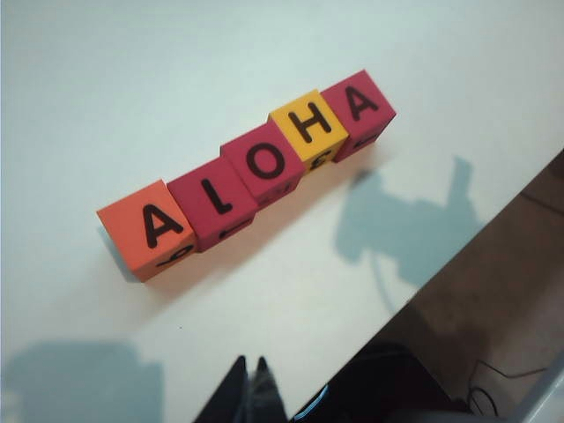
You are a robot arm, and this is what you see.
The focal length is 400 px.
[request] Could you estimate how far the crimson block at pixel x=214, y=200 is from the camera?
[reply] about 30 centimeters
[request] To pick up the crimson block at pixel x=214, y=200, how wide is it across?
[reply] about 5 centimeters
